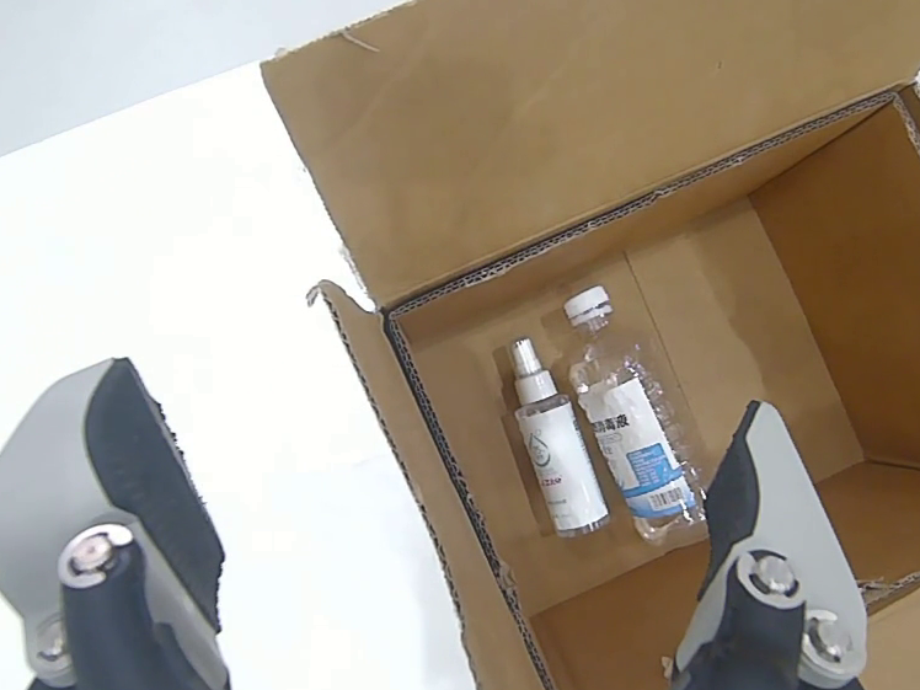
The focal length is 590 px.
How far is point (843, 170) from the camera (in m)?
0.347
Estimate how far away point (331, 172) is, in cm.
21.9
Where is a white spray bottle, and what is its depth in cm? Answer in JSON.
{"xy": [556, 448], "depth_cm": 39.9}
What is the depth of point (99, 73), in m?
1.059
